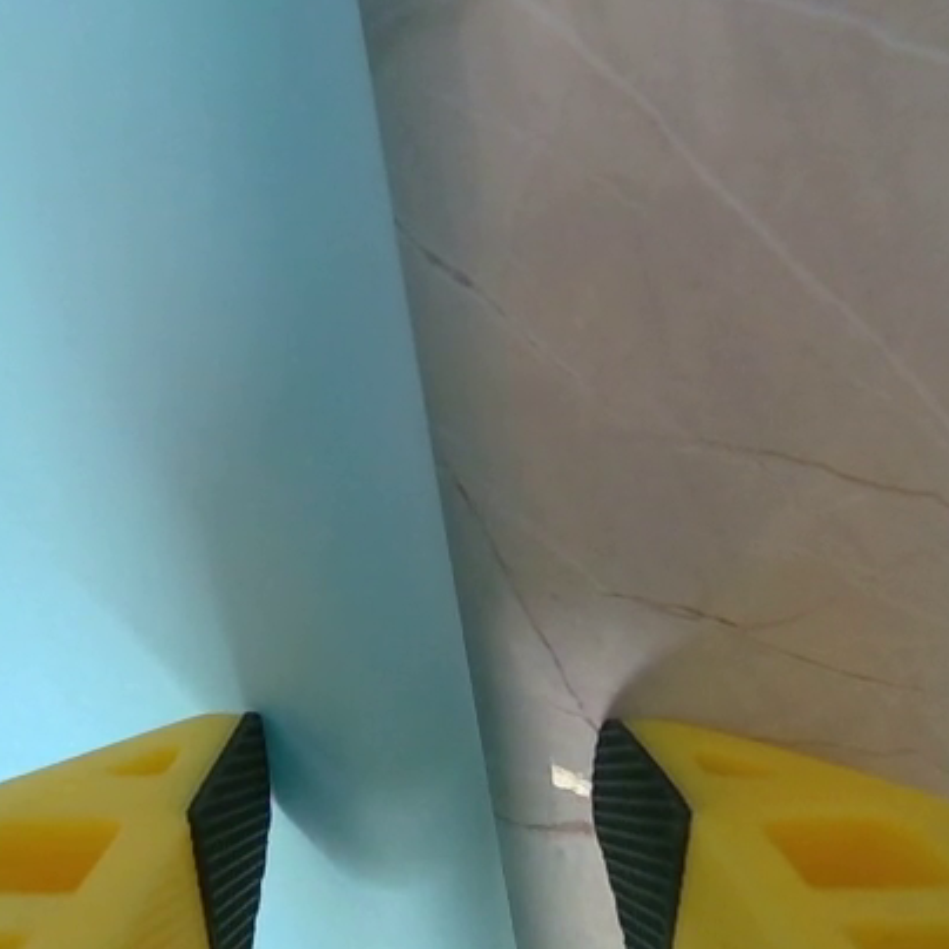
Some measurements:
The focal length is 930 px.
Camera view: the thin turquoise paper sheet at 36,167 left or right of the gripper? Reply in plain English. From the hand's current position, the thin turquoise paper sheet at 36,167 is to the left.
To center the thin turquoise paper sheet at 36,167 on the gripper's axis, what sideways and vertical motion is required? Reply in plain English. To center the thin turquoise paper sheet at 36,167 on the tool axis, the gripper moves 38 mm left and 55 mm up.
